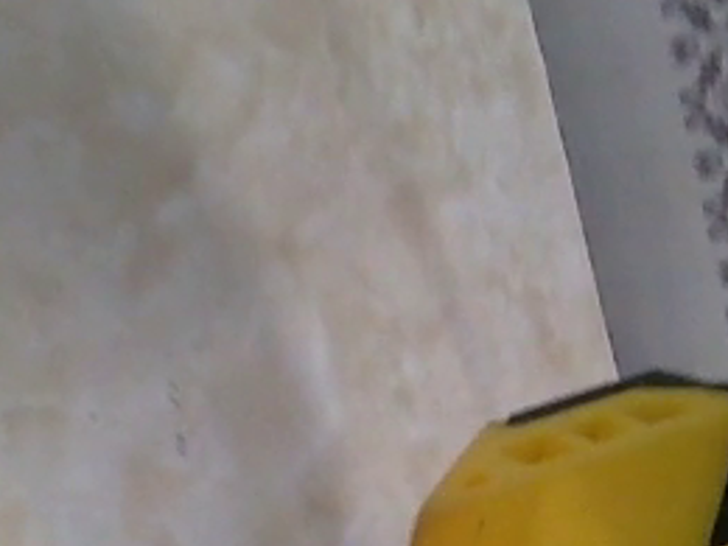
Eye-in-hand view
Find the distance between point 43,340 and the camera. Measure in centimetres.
26.5cm from the camera.
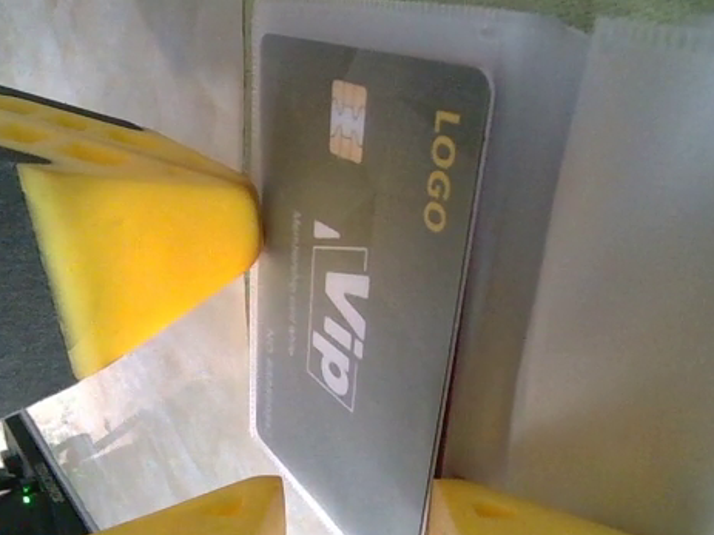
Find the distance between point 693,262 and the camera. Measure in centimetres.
6.8cm from the camera.
